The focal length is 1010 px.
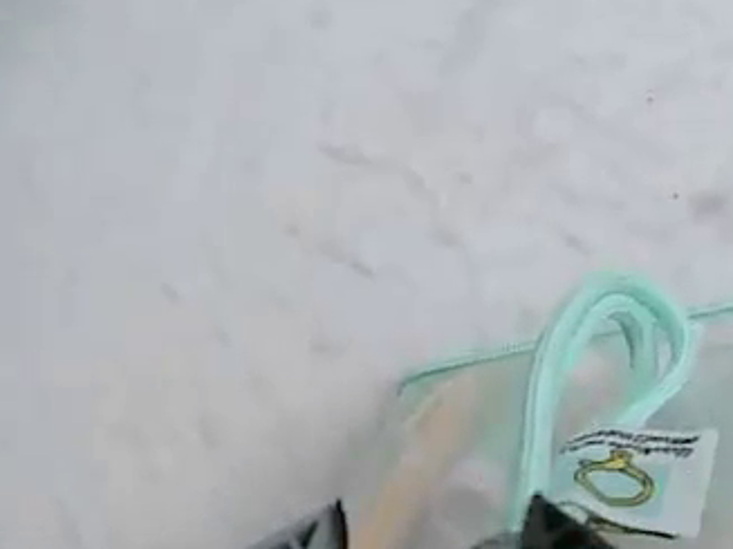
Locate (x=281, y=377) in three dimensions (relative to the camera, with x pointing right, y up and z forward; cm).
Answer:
(-2.8, -3.4, 33.1)

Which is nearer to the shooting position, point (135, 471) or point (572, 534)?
point (572, 534)

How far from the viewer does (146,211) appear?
353 millimetres

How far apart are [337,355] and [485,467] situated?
0.063 m

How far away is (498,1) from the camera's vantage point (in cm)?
33.8

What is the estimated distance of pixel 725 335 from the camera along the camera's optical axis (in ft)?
0.985

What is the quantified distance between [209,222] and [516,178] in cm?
10.4

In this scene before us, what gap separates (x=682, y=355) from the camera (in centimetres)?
29.2

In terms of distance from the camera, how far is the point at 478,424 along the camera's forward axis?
0.303 metres

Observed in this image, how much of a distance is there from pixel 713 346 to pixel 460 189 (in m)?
0.093

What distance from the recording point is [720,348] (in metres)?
0.300

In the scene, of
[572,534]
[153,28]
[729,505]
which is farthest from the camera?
[153,28]

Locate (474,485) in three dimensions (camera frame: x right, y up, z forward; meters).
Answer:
(0.032, -0.063, 0.297)

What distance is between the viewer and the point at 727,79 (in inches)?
12.39

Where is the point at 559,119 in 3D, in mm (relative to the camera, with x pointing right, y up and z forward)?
(61, 49, 325)

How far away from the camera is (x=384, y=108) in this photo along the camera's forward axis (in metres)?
0.340

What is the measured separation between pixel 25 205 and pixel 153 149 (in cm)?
5.0

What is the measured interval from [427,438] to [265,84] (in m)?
0.134

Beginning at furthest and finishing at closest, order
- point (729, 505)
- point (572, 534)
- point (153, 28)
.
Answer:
point (153, 28), point (729, 505), point (572, 534)

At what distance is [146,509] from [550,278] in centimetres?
15.2

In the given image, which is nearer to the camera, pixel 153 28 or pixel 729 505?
pixel 729 505

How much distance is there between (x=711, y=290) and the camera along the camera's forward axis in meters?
0.304
